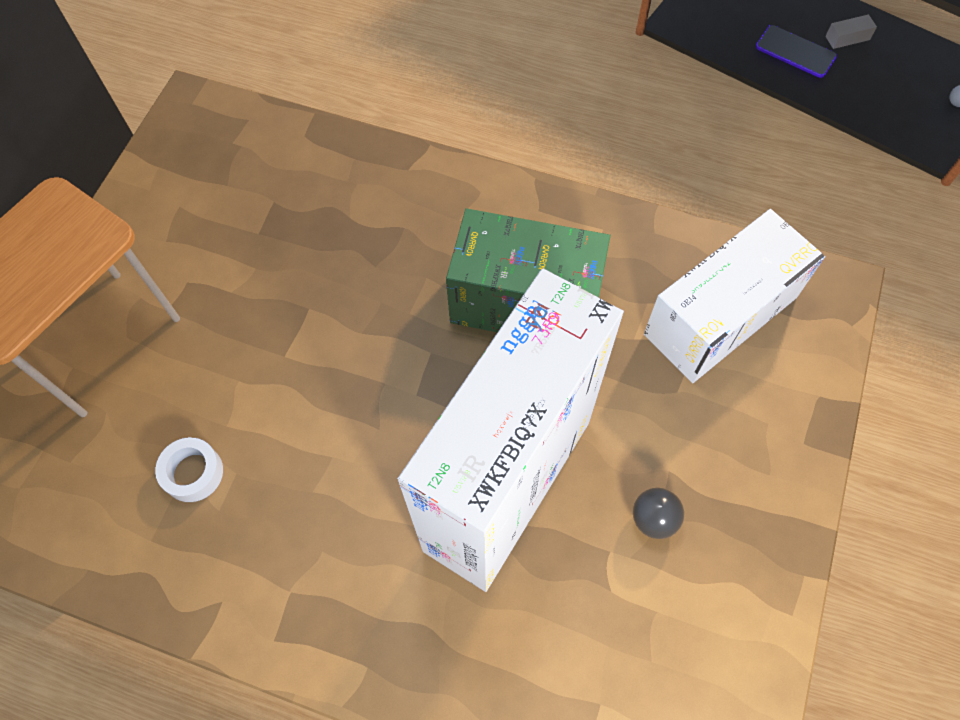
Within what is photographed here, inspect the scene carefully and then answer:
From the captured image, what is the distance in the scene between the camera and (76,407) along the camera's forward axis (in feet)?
2.31

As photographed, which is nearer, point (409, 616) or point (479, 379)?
point (479, 379)

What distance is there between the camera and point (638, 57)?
1.69 m

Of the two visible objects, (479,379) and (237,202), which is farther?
(237,202)

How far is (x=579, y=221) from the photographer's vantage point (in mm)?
798

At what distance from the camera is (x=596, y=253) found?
0.69m

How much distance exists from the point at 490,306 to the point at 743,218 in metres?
0.97

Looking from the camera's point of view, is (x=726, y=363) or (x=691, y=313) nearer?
(x=691, y=313)

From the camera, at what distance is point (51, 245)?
636 millimetres

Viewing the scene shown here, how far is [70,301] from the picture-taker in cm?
62.0

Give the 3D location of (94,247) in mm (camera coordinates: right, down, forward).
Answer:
(-289, -84, 634)

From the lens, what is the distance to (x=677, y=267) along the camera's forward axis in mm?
776

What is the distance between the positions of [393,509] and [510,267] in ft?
0.72

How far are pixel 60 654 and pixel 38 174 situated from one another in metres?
0.72

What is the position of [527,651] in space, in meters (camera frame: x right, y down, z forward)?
(0.036, 0.221, 0.639)

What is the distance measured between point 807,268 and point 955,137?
1143mm

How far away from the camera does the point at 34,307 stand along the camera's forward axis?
61.4cm
